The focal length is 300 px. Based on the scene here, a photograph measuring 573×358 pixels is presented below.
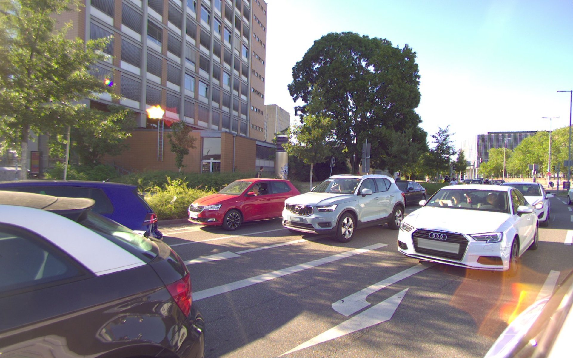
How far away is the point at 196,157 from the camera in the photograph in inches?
1095

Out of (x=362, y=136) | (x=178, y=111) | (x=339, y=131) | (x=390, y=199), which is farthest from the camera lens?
(x=178, y=111)

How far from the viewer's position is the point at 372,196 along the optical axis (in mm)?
7911

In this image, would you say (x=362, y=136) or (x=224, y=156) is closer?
(x=224, y=156)

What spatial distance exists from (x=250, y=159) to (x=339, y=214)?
25683 millimetres

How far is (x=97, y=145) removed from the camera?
84.4ft

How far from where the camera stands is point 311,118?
49.2 feet

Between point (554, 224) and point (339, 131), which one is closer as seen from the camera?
point (554, 224)

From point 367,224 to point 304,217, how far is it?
1.84m

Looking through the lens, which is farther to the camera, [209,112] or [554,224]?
[209,112]

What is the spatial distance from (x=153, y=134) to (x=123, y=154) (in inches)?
152

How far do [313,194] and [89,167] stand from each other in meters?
23.6

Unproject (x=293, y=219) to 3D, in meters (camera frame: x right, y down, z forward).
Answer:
(0.26, 1.03, 7.20)

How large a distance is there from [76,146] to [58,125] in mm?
20925

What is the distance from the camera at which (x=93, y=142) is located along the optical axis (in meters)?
23.5

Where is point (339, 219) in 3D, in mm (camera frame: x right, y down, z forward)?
(1313, 983, 6859)

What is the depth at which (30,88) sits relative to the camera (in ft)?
26.6

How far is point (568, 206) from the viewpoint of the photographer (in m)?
16.3

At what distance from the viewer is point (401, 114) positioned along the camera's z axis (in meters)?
33.5

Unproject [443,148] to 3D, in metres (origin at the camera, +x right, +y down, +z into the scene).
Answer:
(17.52, -2.86, 32.40)

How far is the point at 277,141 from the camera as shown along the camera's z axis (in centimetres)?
2286

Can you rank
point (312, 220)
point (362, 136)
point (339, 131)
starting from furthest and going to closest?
point (339, 131)
point (362, 136)
point (312, 220)

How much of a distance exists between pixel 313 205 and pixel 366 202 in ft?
5.28
